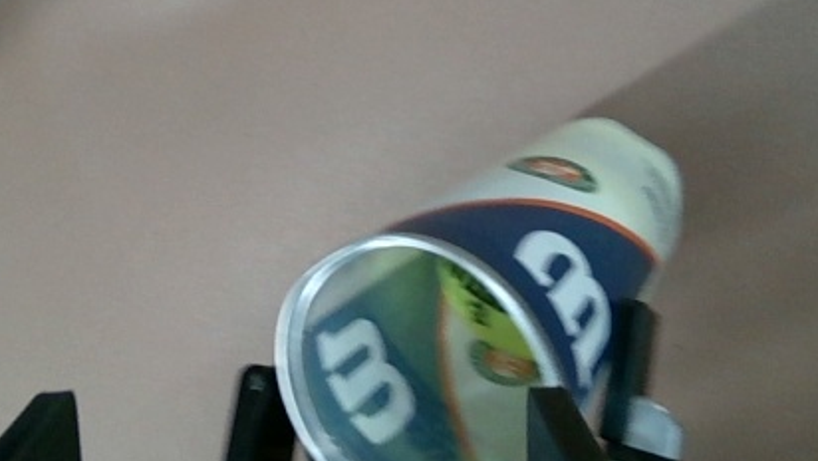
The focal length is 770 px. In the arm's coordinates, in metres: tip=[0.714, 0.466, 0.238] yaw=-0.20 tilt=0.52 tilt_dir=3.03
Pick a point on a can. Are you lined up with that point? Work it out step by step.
Can: at (417, 336)
Where the gripper would land: (346, 366)
Offset right in the picture: about 0.013 m
Offset up in the picture: about 0.004 m
Picture right, in the arm's axes = (cos(yaw), sin(yaw)) = (cos(-0.20), sin(-0.20)) = (0.980, -0.199)
Picture up, in the arm's axes = (-sin(yaw), cos(yaw)) = (0.199, 0.980)
Move = offset right * picture right + offset up * picture up = 0.013 * (0.980, -0.199) + 0.004 * (0.199, 0.980) = (0.014, 0.001) m
New position = tip + move = (0.714, 0.466) + (0.014, 0.001) = (0.728, 0.467) m
Distance to move = sqrt(0.014^2 + 0.001^2) = 0.014 m
Lined up (within 0.02 m)? 0.014 < 0.02, so yes
